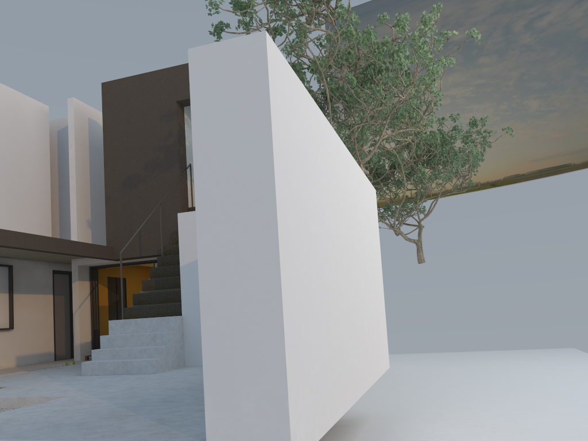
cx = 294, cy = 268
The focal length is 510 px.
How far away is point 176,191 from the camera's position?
997cm

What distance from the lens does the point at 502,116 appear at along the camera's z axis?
18.4 meters

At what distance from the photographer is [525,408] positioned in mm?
6598

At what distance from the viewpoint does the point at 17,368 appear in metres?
9.64

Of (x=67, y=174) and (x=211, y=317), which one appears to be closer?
(x=211, y=317)

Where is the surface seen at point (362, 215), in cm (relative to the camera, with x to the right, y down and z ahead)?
(74, -57, 550)

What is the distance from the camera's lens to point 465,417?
6.29 m

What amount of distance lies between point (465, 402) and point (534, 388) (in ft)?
5.06

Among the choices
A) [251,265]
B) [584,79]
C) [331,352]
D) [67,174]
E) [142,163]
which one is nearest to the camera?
[251,265]

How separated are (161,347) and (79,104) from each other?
7.30 meters

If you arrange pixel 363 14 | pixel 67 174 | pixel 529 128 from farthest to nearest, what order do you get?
pixel 363 14 > pixel 529 128 > pixel 67 174

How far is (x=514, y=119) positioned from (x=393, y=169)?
22.2 ft

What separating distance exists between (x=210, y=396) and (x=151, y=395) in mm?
2148

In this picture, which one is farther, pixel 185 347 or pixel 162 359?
pixel 185 347

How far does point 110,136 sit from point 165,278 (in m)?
4.05

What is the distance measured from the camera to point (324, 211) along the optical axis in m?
3.81

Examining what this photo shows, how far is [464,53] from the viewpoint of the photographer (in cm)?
1934

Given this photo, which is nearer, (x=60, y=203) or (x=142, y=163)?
(x=142, y=163)

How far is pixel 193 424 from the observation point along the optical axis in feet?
10.8

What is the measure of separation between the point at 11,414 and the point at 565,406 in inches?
250

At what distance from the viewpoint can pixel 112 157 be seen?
1048 cm

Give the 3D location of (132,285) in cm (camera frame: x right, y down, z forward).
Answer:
(-406, 42, 1274)

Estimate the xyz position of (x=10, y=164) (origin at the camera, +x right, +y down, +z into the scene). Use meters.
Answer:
(-5.86, -2.14, 10.46)
